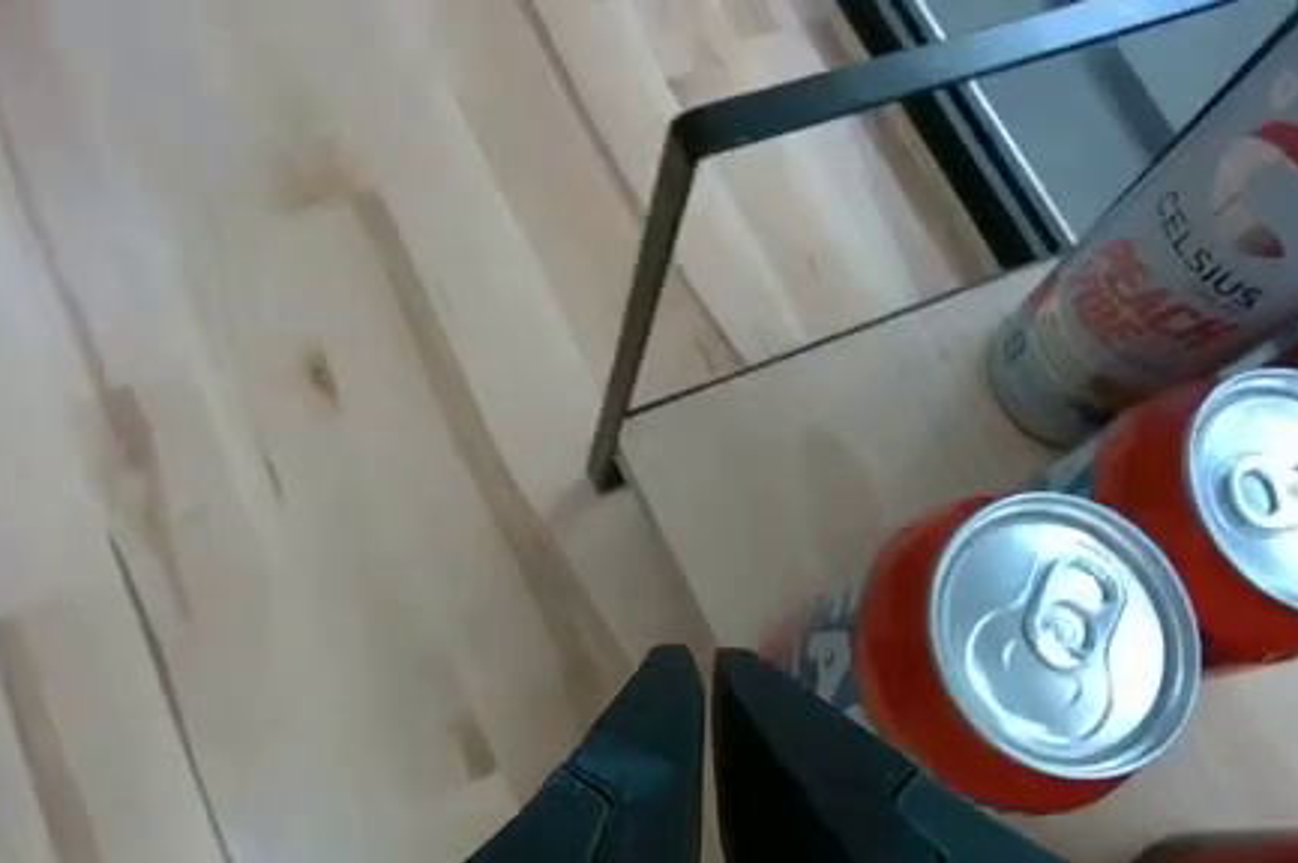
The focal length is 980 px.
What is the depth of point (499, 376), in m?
0.361
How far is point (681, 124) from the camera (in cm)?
18.9
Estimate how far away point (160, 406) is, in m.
0.338
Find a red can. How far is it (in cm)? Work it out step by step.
Location: (1002, 648)
Edges: (883, 545), (1168, 744)
Size in the image = sqrt((1168 - 883)**2 + (744 - 545)**2) = 348 px
True size ~ 6.2 cm
Depth = focal length * true size / size in the image = 980 * 6.2 / 348 = 17.5 cm
